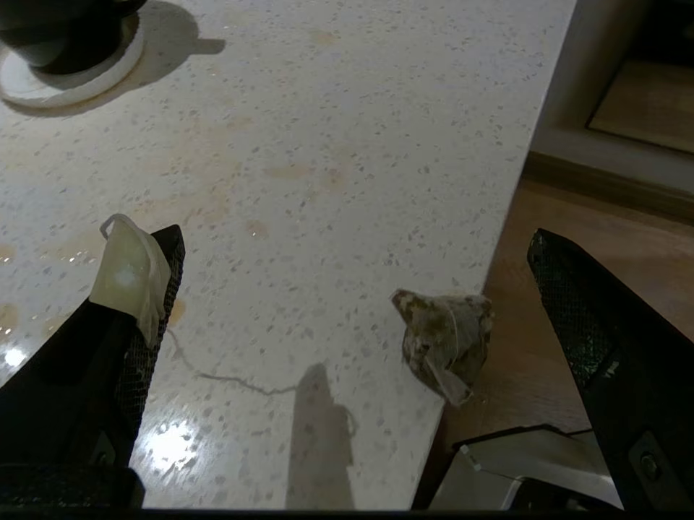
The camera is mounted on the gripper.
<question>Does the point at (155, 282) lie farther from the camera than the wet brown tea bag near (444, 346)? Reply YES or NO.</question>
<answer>NO</answer>
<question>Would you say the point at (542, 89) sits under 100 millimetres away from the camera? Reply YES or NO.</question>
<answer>NO</answer>
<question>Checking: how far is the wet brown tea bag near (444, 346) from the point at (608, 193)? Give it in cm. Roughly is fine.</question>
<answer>The distance is about 125 centimetres.</answer>
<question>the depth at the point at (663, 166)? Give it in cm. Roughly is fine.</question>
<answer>Looks like 116 centimetres.</answer>
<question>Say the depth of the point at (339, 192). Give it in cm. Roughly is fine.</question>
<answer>Looks like 23 centimetres.</answer>
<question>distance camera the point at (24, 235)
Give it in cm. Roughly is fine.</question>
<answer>Approximately 22 centimetres.</answer>
